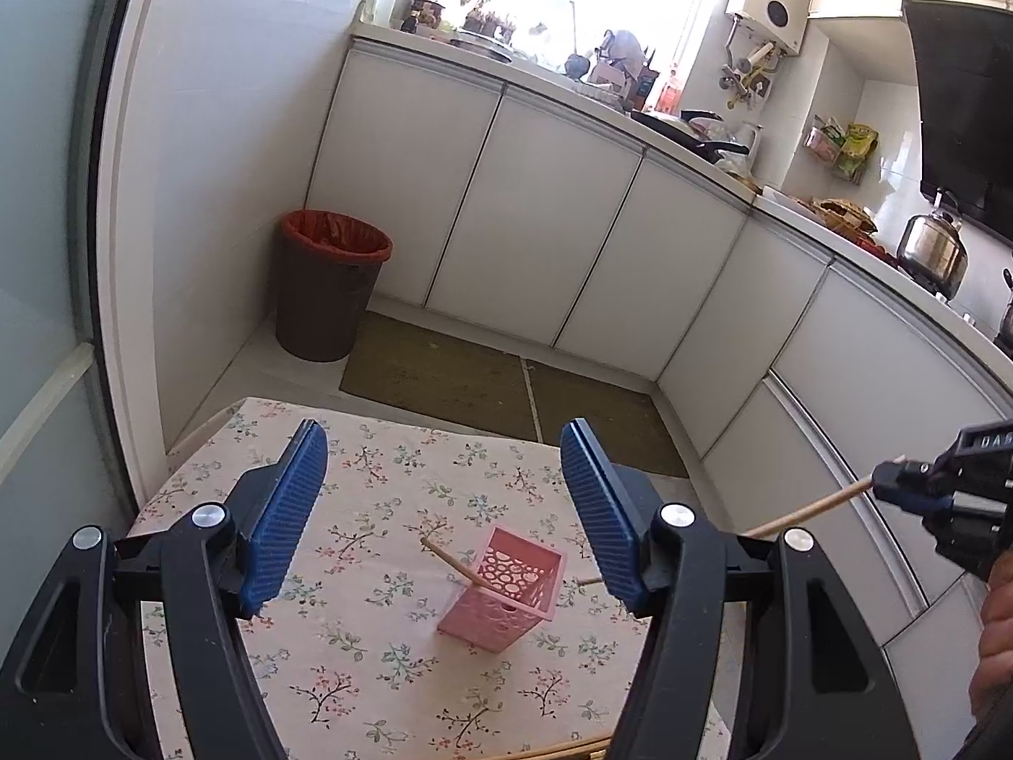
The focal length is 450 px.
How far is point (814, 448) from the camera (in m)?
0.675
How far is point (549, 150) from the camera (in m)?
1.055
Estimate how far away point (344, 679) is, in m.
0.272
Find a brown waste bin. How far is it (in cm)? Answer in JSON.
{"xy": [326, 285], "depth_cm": 93.5}
